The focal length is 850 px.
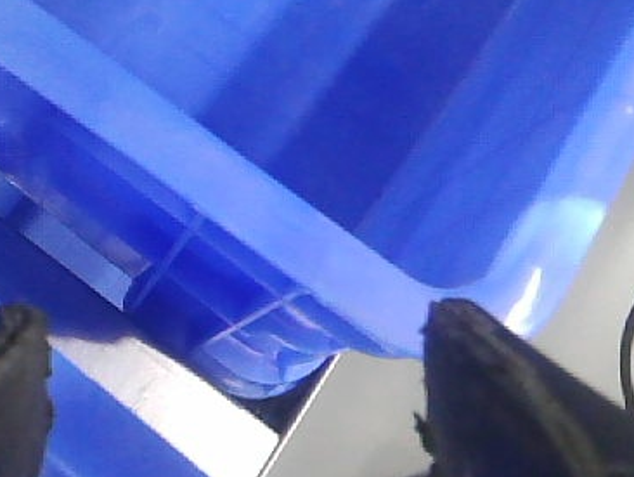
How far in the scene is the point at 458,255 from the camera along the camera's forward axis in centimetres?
21.3

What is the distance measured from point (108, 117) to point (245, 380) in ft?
0.518

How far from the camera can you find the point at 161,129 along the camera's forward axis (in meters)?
0.175

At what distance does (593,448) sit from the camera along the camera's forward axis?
0.085 meters

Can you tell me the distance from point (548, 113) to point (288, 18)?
0.188 meters

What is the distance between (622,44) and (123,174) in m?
0.123

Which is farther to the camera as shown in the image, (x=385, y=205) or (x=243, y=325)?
(x=385, y=205)

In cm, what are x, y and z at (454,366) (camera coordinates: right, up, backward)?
(1.7, -1.6, -11.1)

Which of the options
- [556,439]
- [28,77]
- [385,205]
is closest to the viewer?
[556,439]

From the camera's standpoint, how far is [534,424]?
3.62 inches

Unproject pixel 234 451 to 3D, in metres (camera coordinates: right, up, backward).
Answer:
(-0.030, -0.076, -0.314)

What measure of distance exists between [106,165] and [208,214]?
0.033 meters

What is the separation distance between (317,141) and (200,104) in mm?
54

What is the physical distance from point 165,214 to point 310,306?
0.134 feet

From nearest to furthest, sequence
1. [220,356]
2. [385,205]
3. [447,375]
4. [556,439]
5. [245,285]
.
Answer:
[556,439], [447,375], [245,285], [220,356], [385,205]

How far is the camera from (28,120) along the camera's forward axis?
7.26 inches

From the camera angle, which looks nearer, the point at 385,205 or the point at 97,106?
the point at 97,106

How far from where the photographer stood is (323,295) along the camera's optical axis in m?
0.176

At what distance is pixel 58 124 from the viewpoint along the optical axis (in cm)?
18.5

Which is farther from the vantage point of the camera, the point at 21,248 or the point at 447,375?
the point at 21,248

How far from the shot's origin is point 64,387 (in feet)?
0.522

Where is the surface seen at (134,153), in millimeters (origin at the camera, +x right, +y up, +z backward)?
(-37, 17, -172)

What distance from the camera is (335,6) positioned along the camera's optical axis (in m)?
0.396
